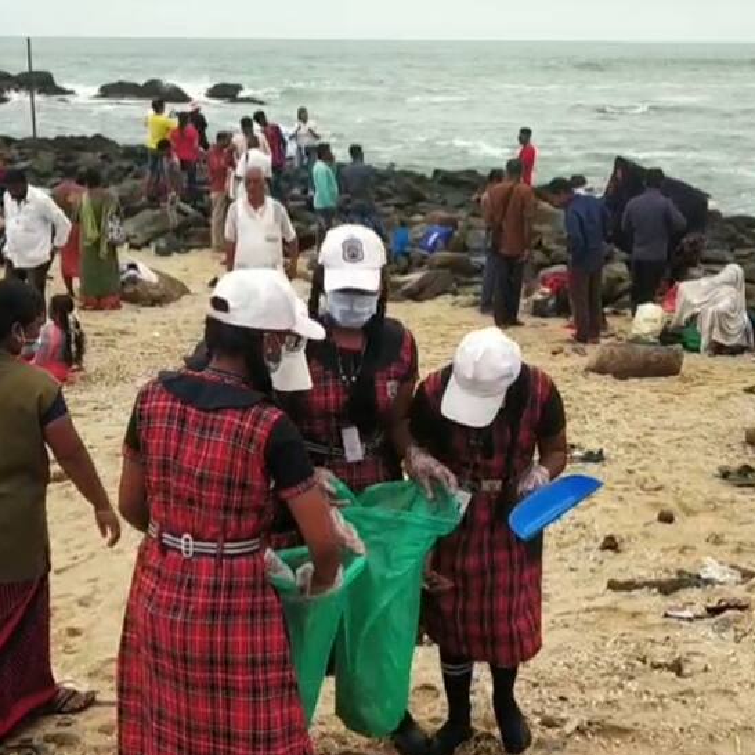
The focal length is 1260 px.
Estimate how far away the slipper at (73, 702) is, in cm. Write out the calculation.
Edge pixels: (50, 699), (96, 702)
Physical size parallel to the image plane ≈ 15.9 cm
Apparent size = √((96 − 50)² + (702 − 699)²) = 46 px
Distance = focal length × physical size ÷ apparent size = 1260 × 15.9 ÷ 46 = 435.5 cm
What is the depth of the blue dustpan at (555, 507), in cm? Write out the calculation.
Edge pixels: (514, 535), (595, 477)
Physical size parallel to the image plane ≈ 29.1 cm
Apparent size = √((595 − 514)² + (535 − 477)²) = 100 px
Distance = focal length × physical size ÷ apparent size = 1260 × 29.1 ÷ 100 = 366.7 cm
